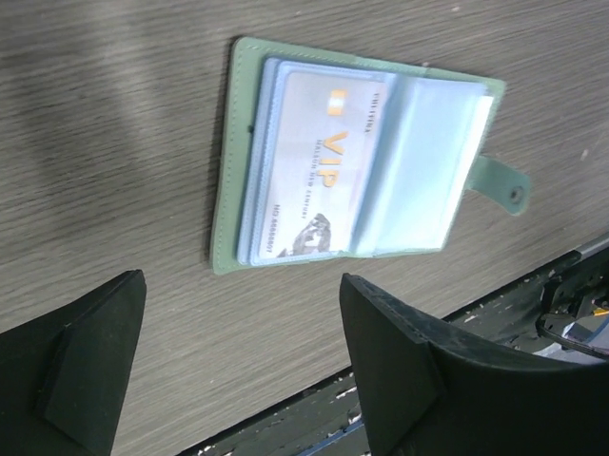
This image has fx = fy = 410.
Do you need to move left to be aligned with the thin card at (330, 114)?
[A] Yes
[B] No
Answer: [B] No
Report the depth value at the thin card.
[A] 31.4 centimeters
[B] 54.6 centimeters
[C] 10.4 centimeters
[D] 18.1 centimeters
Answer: [D] 18.1 centimeters
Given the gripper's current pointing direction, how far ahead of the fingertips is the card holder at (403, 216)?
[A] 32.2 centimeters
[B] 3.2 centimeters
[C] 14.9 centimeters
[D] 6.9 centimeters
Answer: [D] 6.9 centimeters
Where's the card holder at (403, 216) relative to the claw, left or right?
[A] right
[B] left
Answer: [A] right
